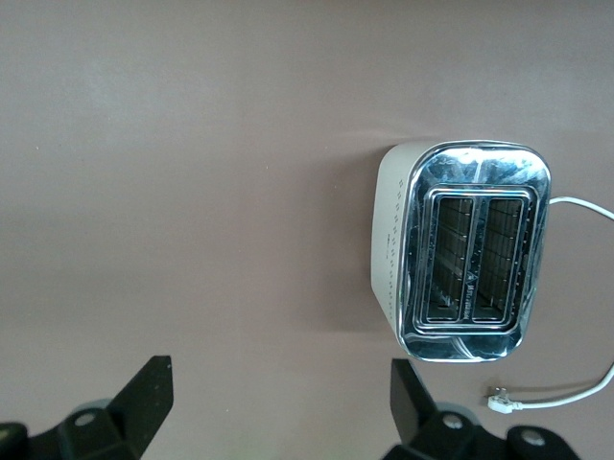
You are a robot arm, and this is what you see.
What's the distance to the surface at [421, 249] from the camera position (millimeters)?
390mm
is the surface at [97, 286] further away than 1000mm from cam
no
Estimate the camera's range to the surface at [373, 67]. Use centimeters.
51.4cm
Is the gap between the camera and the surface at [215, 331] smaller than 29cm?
no
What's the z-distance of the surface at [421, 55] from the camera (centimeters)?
51.3cm
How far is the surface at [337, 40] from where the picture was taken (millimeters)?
505mm
